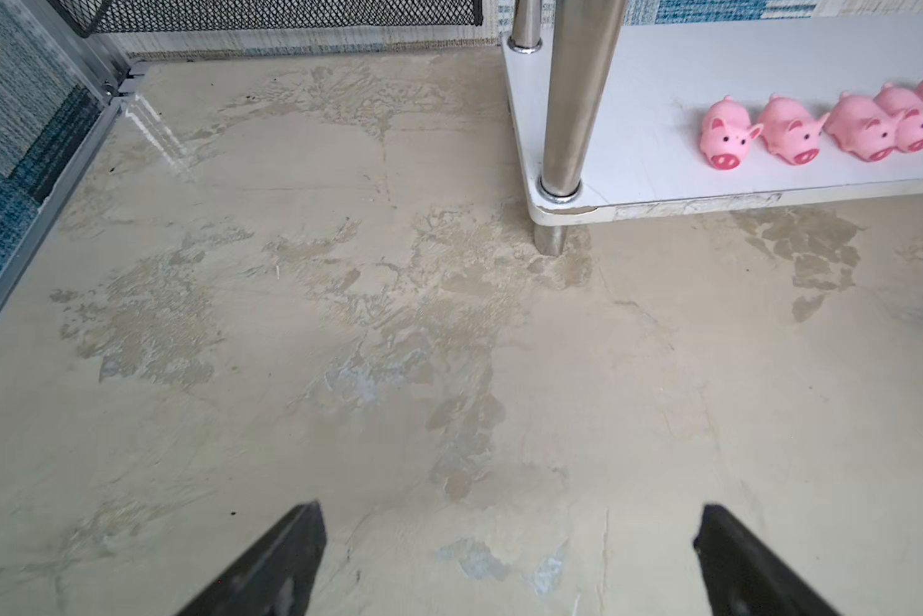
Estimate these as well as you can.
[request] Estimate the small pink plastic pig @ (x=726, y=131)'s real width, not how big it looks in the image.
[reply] 3.6 centimeters
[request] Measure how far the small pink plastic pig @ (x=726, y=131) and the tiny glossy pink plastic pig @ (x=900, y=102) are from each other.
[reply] It comes to 14.0 centimeters.
